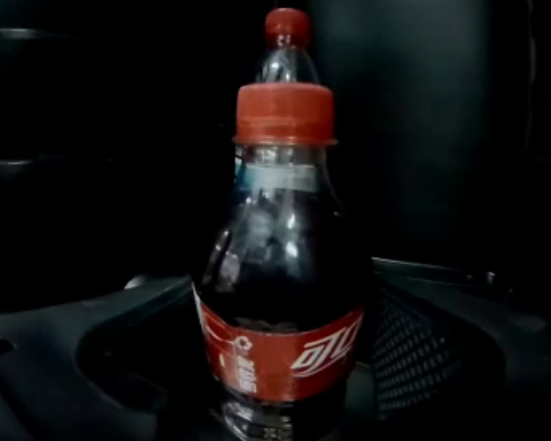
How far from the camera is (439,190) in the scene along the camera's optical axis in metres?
0.22

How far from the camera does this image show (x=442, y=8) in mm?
147

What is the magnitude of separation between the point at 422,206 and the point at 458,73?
14.1 cm

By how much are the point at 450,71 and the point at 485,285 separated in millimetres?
215

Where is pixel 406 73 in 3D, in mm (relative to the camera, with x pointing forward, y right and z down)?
(193, 133, -142)

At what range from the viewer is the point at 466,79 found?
0.17 metres

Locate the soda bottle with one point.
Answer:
[281, 287]

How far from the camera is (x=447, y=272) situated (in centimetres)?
22.5

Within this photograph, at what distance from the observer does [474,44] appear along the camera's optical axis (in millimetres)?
148

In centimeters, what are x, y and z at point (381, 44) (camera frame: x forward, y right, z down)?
(19.3, 11.0, -17.6)

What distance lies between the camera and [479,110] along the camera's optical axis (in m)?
0.17

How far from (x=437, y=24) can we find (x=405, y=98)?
0.08 metres

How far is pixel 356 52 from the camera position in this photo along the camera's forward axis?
208mm

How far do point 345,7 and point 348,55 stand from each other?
0.06 meters

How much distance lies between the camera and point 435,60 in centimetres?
17.4
